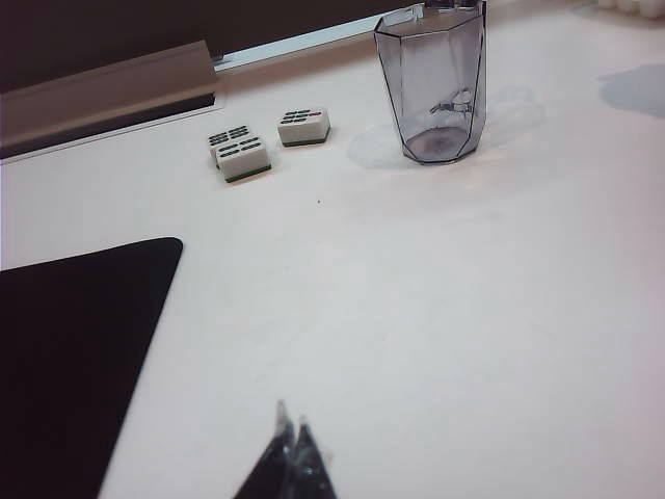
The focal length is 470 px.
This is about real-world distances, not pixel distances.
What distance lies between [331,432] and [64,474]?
131 millimetres

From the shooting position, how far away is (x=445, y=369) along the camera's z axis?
0.233 meters

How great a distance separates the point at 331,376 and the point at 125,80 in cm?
58.1

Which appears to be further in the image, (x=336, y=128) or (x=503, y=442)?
(x=336, y=128)

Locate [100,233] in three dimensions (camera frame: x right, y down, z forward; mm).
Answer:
(-204, -13, 406)

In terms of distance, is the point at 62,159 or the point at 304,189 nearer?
the point at 304,189

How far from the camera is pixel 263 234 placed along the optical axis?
1.167 feet

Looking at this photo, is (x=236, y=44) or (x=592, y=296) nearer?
(x=592, y=296)

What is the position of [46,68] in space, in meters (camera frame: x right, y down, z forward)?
(-0.405, -0.249, 0.656)

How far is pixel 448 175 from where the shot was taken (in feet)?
1.203

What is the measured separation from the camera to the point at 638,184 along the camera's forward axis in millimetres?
312

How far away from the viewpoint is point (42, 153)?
1.941 feet

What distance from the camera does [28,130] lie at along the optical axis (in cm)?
66.7

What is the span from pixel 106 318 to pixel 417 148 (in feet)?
0.855

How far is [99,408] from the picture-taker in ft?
0.837

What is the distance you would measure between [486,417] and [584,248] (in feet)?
0.417

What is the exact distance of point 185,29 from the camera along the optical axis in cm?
65.3

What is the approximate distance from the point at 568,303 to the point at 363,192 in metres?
0.175

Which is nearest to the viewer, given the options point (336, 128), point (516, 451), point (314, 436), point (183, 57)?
point (516, 451)

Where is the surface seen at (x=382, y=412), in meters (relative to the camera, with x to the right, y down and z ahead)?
(0.021, 0.077, 0.222)

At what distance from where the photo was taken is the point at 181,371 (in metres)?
0.266

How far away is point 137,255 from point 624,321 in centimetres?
32.5

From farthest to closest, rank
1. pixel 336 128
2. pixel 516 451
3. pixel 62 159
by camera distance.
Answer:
pixel 62 159, pixel 336 128, pixel 516 451
